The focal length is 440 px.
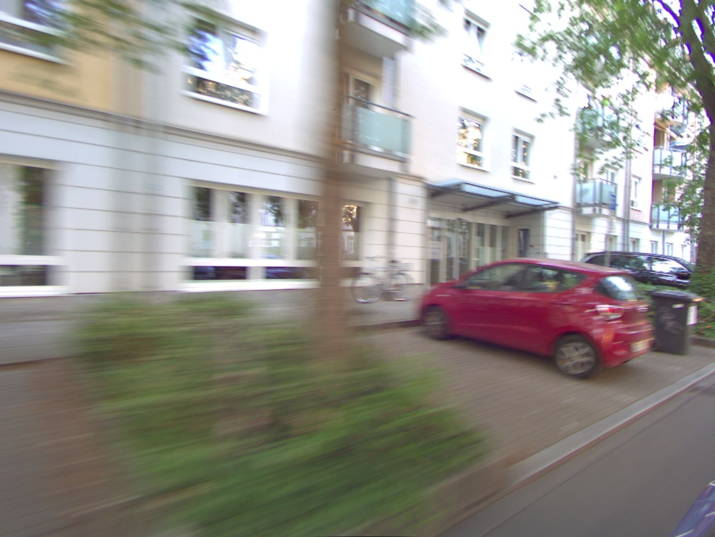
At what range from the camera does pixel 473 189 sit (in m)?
13.3

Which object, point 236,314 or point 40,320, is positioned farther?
point 40,320

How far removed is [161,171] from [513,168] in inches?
439

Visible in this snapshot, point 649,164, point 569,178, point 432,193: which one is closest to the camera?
point 432,193

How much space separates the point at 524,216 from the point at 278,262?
10982 millimetres

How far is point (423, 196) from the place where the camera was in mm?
11970

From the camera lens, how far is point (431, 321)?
300 inches

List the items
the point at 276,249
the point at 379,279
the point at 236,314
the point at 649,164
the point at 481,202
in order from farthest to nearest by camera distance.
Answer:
the point at 649,164
the point at 481,202
the point at 379,279
the point at 276,249
the point at 236,314

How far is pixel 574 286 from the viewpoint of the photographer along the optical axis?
592 cm

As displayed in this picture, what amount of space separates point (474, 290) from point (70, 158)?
6.63 metres

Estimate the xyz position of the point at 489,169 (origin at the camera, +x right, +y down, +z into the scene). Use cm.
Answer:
(417, -299, 1387)

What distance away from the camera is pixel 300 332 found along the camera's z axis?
6977mm

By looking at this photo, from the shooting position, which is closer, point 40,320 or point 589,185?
point 40,320

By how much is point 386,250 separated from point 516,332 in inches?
206

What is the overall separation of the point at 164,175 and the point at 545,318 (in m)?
6.66

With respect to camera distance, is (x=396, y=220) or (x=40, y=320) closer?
(x=40, y=320)

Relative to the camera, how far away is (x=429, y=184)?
11996mm

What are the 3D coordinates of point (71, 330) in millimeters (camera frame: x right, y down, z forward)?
(-2787, 588, 4408)

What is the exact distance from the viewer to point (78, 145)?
703 centimetres

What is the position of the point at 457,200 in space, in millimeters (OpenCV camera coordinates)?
(3389, -2189, 14852)

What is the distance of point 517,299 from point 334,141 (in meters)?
4.45

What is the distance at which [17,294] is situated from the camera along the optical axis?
6642 millimetres

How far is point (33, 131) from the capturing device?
22.0ft
